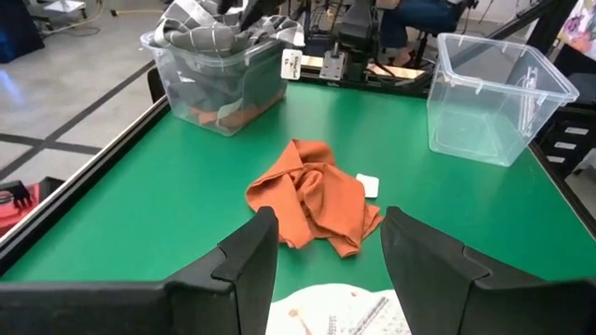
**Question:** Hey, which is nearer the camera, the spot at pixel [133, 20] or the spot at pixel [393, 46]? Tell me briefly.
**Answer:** The spot at pixel [393, 46], it seems.

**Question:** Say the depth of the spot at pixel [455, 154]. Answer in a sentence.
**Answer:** Its depth is about 1.8 ft.

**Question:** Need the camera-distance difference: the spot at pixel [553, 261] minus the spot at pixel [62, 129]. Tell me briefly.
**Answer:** Looks like -5.3 ft.

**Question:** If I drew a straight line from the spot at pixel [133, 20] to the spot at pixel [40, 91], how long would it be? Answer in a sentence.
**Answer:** They're about 6.6 ft apart.

